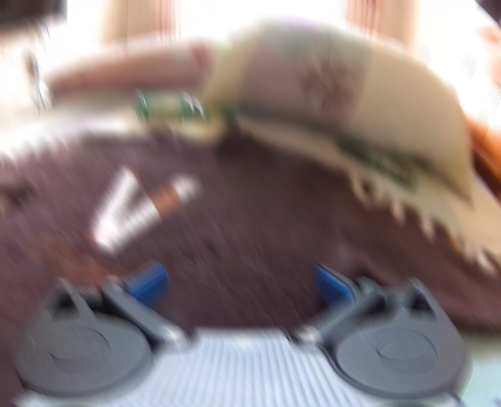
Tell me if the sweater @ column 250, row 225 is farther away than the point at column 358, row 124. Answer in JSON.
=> {"estimate": false}
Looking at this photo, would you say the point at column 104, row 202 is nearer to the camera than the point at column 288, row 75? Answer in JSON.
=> {"estimate": true}
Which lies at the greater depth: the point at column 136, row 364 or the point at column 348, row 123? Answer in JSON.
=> {"estimate": "point at column 348, row 123"}
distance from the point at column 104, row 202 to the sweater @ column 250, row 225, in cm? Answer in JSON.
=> {"estimate_cm": 18.0}
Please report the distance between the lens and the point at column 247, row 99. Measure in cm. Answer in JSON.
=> {"estimate_cm": 50.8}
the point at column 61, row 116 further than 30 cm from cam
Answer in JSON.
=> {"estimate": true}
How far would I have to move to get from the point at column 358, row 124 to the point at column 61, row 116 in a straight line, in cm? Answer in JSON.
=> {"estimate_cm": 89.9}
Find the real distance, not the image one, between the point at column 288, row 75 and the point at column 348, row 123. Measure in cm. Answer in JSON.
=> {"estimate_cm": 17.6}
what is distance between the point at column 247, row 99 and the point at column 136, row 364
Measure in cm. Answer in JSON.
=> {"estimate_cm": 55.7}
